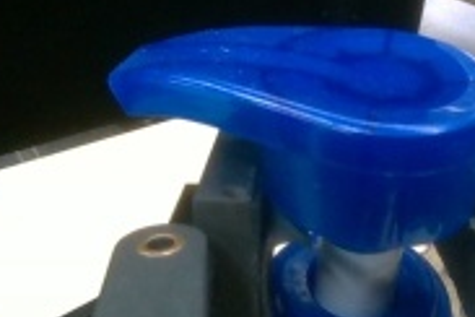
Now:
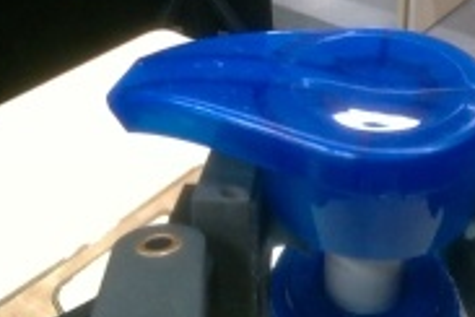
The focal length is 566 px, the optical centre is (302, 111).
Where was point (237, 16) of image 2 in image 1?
hidden
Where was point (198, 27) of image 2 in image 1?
hidden
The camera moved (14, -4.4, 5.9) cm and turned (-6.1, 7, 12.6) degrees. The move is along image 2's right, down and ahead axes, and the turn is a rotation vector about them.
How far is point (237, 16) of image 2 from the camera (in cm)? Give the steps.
In image 1: hidden, so can't triangulate
Depth by eye ~ 150.1 cm
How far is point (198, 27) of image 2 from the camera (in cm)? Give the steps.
In image 1: hidden, so can't triangulate
Depth by eye ~ 155.4 cm
